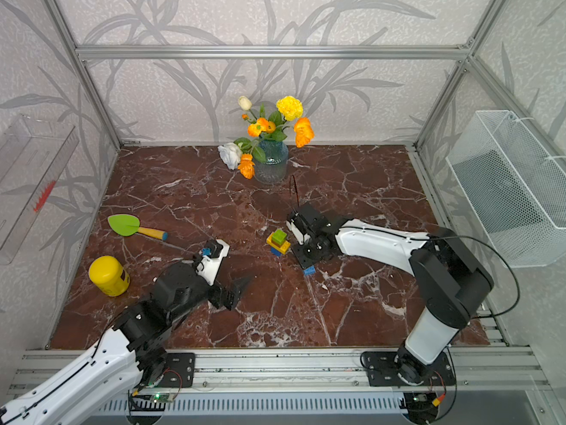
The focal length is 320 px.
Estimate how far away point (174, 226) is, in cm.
100.5
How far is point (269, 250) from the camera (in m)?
0.947
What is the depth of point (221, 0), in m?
0.871
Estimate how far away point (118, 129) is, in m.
1.206
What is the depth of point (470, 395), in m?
0.721
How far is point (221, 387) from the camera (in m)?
0.735
